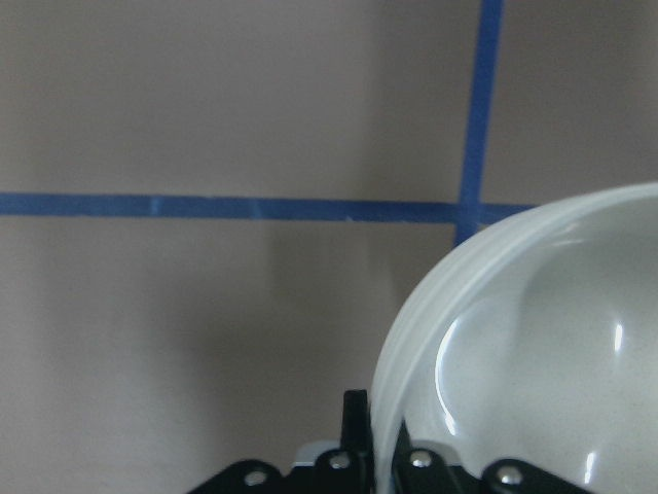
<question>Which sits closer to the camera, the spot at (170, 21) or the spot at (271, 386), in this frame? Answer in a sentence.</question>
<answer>It's the spot at (170, 21).</answer>
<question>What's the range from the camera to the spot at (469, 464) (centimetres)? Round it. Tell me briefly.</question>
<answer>About 19cm.</answer>
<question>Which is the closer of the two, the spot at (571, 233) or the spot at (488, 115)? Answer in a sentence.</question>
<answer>The spot at (571, 233) is nearer.</answer>
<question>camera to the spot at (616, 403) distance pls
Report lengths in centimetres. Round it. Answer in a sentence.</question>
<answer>That's 20cm.</answer>
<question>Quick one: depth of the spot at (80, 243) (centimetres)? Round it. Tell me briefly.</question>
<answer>21cm.</answer>
